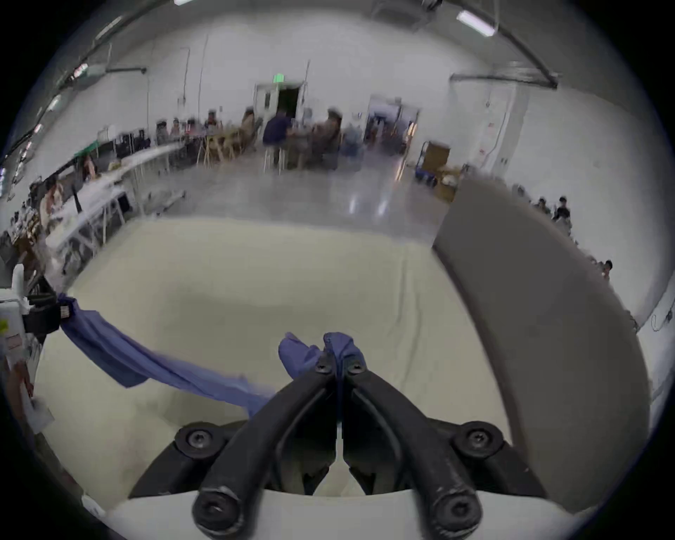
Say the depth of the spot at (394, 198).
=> 10.3 ft
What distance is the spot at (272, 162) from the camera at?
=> 11.3 ft
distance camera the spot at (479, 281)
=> 2.2 ft
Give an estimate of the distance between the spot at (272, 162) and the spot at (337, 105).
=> 10.6 ft
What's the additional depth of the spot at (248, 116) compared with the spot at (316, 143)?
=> 1.9 ft
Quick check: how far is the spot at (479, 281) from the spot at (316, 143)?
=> 11.8 ft
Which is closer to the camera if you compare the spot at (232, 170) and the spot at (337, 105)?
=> the spot at (232, 170)
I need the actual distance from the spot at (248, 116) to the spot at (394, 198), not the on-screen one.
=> 14.0 ft
